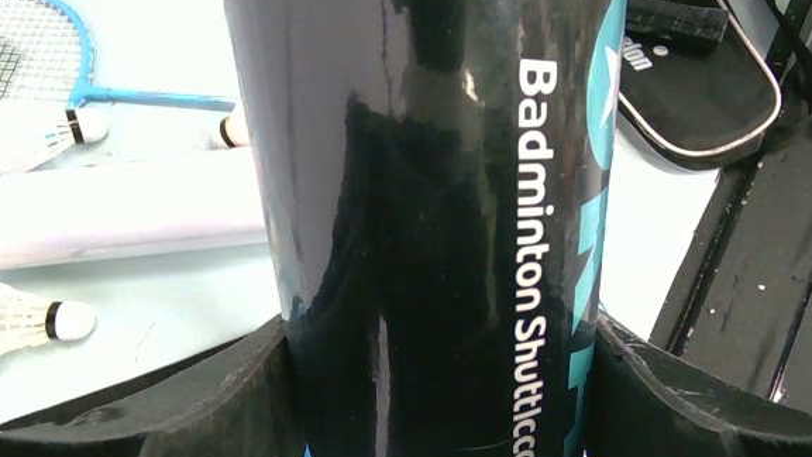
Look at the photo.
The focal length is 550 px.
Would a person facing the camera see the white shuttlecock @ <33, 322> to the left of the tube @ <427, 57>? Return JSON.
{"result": "no"}
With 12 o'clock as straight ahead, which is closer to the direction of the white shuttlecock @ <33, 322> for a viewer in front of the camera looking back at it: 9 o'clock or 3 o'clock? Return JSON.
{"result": "3 o'clock"}
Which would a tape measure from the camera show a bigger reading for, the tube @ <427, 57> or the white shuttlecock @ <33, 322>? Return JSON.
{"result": "the white shuttlecock"}
